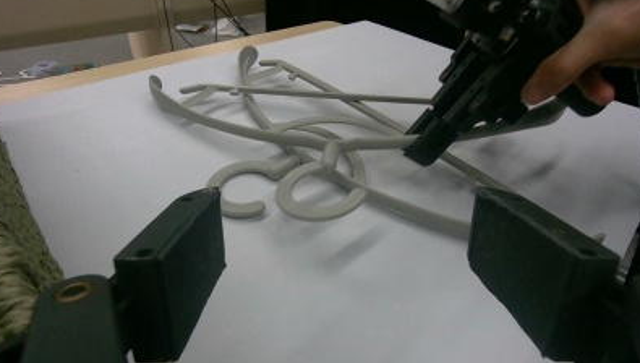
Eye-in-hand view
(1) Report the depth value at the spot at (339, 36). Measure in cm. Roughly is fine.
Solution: 60 centimetres
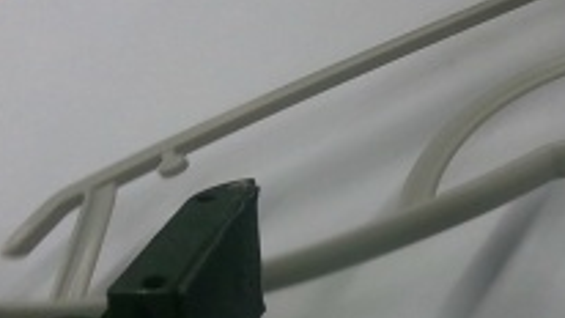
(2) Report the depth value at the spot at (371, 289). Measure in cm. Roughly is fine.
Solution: 20 centimetres
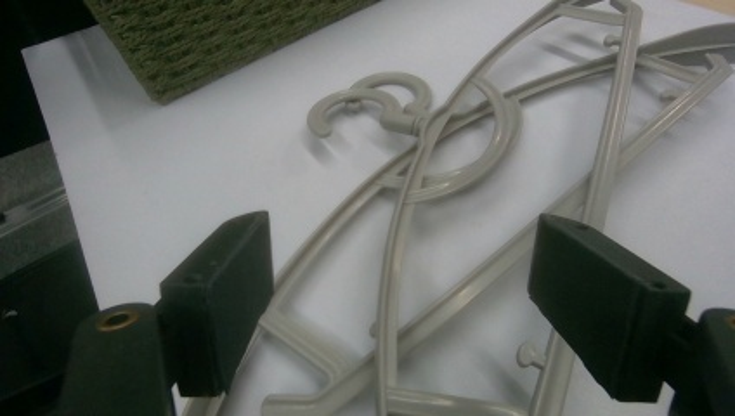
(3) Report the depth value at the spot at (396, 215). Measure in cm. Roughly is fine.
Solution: 21 centimetres
